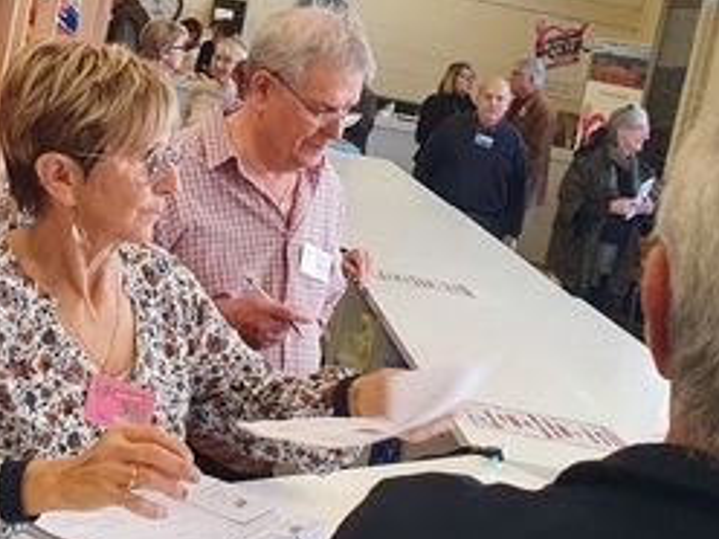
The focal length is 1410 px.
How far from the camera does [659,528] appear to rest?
0.96 meters

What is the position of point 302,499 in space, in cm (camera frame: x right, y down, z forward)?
(-9, 37, 230)

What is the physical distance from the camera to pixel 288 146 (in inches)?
122

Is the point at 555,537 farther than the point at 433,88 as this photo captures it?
No

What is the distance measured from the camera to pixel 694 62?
11.7 meters

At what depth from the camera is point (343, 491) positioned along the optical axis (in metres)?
2.39

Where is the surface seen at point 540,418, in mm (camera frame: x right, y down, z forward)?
(375, 311, 3026)

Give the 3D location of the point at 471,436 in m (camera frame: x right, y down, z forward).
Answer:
(0.21, 0.32, 2.80)

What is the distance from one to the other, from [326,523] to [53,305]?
543 millimetres

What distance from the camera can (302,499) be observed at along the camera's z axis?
2.30 meters

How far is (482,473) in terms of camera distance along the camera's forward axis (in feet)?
8.67

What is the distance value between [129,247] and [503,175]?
6.59m

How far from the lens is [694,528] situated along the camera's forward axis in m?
0.95

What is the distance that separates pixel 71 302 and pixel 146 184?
210 mm

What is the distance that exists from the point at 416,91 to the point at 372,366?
905 cm

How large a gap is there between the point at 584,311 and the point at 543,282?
383 mm

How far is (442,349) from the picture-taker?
3521 mm

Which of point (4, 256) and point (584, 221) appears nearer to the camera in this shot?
point (4, 256)

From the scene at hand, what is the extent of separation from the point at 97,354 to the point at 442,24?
37.1 feet

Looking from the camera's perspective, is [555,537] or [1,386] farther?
[1,386]

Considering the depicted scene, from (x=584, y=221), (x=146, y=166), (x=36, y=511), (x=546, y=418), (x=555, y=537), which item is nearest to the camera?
(x=555, y=537)

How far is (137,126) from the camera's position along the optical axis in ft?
6.80

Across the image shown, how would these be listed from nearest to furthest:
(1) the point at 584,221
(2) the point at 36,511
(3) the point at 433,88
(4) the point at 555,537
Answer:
(4) the point at 555,537, (2) the point at 36,511, (1) the point at 584,221, (3) the point at 433,88
